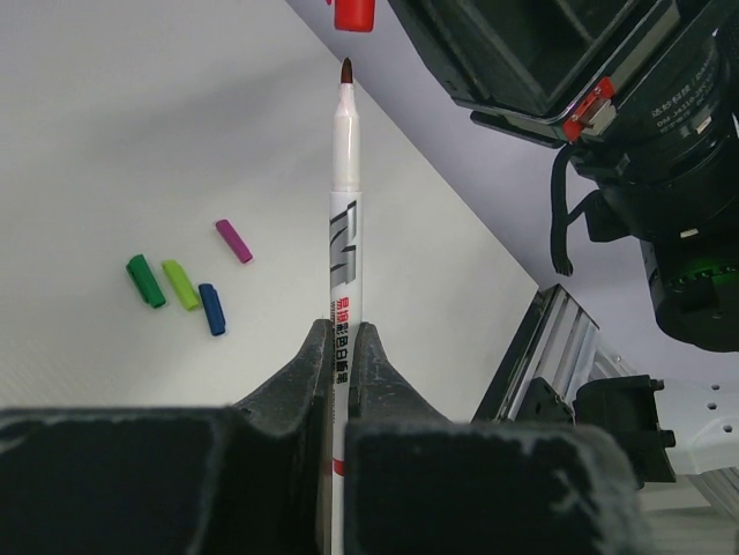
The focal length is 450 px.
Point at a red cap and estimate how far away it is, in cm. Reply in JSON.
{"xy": [358, 17], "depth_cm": 11.7}
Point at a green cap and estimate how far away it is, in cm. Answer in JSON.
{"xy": [176, 274], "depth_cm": 34.7}
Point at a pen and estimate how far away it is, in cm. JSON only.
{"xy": [344, 216], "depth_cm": 13.5}
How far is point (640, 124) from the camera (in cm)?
16.1
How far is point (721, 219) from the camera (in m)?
0.20
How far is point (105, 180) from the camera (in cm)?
35.9
